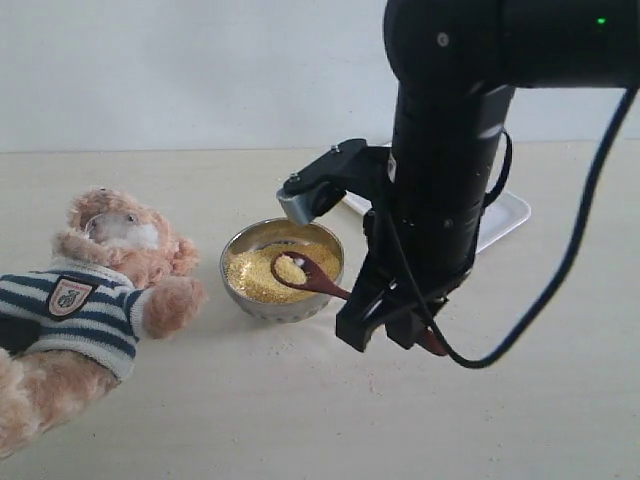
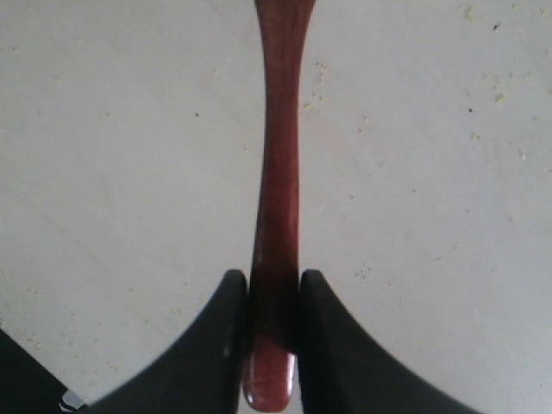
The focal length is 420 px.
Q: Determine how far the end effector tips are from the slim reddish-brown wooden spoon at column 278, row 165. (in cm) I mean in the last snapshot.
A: Something like 4.0 cm.
